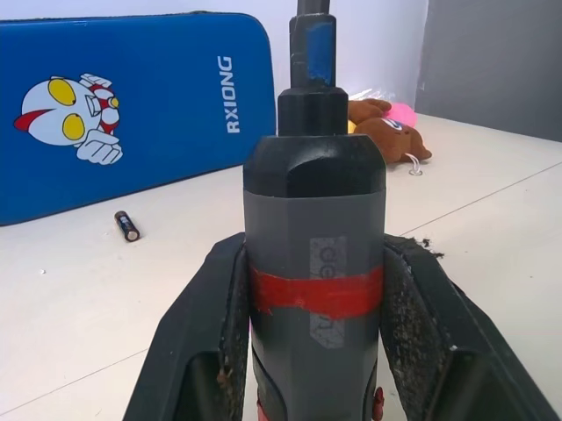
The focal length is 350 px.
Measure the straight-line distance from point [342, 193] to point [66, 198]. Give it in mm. 383 mm
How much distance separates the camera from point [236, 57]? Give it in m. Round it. 0.41 m
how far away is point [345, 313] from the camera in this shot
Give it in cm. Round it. 8 cm
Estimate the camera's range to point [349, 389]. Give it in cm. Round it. 8 cm
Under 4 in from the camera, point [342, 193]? Yes
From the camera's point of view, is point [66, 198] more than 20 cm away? Yes
